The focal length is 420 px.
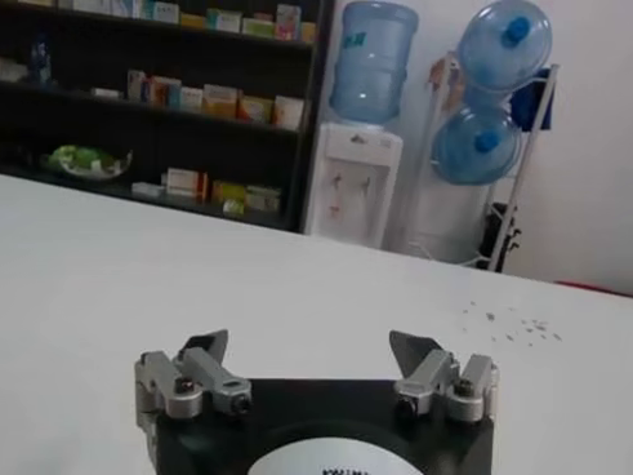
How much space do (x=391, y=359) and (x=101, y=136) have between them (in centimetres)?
201.4

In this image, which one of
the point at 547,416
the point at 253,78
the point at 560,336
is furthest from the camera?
the point at 253,78

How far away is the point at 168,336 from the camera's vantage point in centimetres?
36.5

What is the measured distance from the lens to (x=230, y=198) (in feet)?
6.192

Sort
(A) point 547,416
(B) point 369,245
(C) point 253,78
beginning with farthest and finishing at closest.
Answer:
(C) point 253,78 → (B) point 369,245 → (A) point 547,416

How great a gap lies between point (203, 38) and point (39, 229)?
4.985ft

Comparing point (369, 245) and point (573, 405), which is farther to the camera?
point (369, 245)

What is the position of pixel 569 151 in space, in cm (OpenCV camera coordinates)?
(104.1, -35.5, 180.7)

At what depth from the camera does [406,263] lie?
0.618 m

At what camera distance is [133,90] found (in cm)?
183.6

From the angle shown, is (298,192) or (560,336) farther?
(298,192)

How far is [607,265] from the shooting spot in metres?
1.952

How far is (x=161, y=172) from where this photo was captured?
6.524ft

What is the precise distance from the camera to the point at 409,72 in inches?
69.42

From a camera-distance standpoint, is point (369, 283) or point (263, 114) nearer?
point (369, 283)

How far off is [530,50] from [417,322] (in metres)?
1.209

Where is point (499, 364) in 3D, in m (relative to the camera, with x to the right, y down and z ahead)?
(0.173, 0.121, 0.412)

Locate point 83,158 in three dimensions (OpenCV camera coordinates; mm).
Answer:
(-1013, -343, 1760)

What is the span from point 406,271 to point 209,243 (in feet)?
0.901

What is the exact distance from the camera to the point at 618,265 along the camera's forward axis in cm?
194.7

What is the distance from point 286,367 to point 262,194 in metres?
1.560

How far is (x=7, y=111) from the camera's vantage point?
197.0 cm

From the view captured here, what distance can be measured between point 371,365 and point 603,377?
0.233 meters
